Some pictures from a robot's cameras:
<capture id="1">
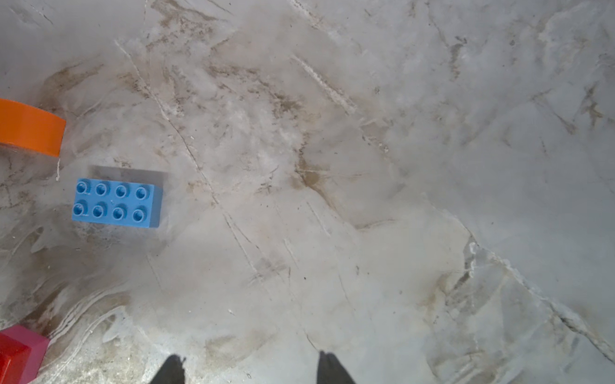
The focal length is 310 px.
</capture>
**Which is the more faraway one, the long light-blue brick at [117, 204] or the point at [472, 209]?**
the point at [472, 209]

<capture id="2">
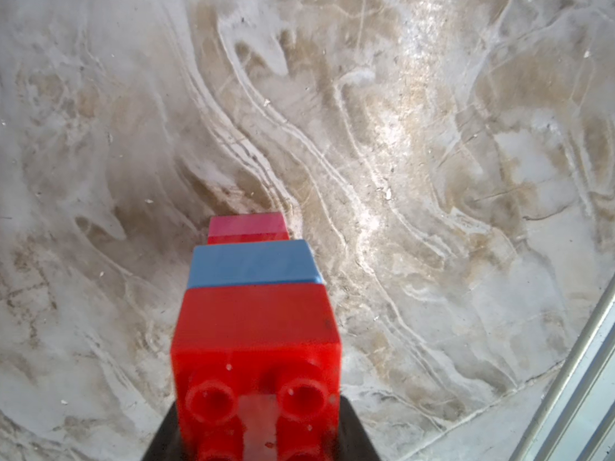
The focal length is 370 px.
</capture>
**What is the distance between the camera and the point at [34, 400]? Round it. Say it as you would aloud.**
eighteen centimetres

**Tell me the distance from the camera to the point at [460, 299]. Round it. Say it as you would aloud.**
twenty centimetres

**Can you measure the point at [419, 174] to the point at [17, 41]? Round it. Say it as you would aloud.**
sixteen centimetres

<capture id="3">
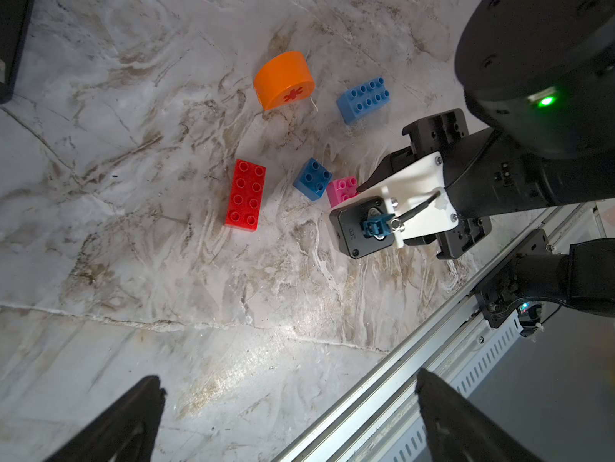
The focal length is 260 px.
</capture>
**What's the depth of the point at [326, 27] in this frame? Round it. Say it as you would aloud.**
thirty-four centimetres

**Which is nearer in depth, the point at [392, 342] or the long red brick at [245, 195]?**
the long red brick at [245, 195]

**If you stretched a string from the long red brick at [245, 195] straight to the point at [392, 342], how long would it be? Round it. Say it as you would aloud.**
twenty-six centimetres

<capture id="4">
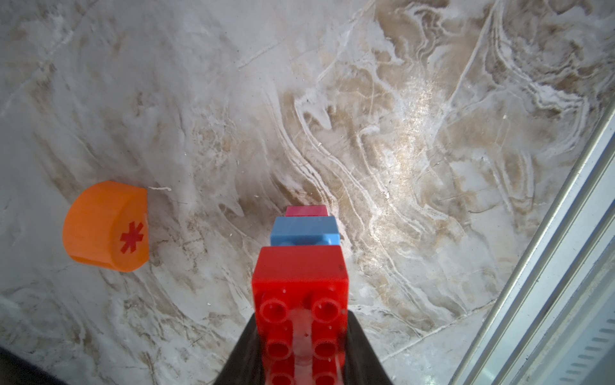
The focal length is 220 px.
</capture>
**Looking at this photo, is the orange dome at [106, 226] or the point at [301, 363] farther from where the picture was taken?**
the orange dome at [106, 226]

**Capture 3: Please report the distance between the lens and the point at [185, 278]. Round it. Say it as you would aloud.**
twenty-four centimetres

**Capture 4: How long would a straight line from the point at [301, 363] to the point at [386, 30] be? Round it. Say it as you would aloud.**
seventeen centimetres

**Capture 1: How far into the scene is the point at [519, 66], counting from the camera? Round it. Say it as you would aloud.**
twenty-nine centimetres

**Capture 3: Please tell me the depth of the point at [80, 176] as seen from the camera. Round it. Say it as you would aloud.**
twenty-two centimetres

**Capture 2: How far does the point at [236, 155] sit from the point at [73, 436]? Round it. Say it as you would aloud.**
seventeen centimetres

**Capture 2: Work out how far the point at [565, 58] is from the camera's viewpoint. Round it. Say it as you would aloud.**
sixteen centimetres

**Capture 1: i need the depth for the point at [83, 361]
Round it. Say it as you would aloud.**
twenty-two centimetres

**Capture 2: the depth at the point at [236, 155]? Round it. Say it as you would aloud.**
fifteen centimetres

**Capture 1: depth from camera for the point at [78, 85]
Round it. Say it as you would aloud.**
twenty-five centimetres

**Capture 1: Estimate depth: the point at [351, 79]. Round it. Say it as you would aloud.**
twenty-seven centimetres

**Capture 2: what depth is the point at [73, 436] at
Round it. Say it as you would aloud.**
nineteen centimetres

